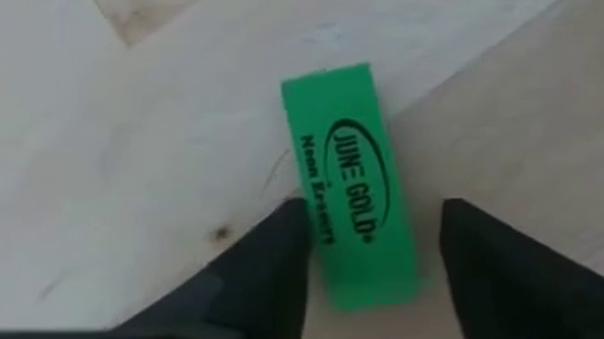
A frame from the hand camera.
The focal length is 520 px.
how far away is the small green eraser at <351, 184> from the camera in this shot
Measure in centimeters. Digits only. 10.1
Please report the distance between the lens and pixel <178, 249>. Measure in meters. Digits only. 0.111
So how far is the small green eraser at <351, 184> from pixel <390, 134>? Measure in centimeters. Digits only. 1.4
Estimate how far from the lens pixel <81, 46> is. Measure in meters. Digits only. 0.113
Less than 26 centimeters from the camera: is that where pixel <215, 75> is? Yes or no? yes
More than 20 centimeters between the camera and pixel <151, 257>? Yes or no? no
